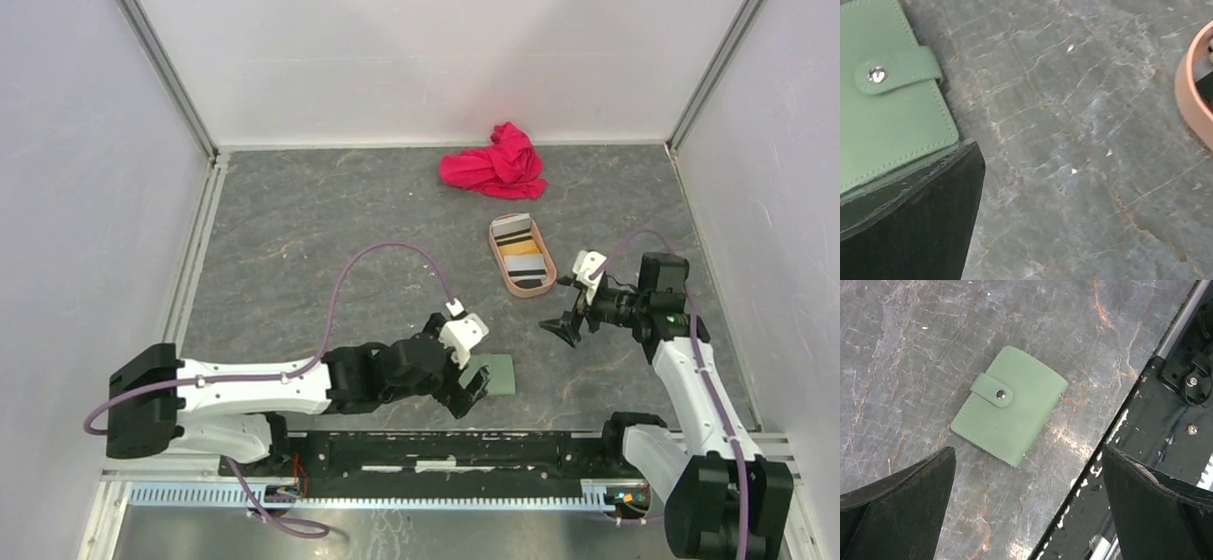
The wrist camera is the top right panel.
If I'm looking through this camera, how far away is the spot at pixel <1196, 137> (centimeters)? Its depth is about 27.6 cm.
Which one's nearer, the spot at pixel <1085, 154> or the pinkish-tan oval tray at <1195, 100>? The pinkish-tan oval tray at <1195, 100> is in front.
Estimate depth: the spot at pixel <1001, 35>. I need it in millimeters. Looks like 299 mm.
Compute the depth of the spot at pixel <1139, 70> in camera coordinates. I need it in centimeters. Looks like 28.8 cm.
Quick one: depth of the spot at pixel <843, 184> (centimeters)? About 26.8 cm from the camera.
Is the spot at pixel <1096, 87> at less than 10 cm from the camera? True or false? false
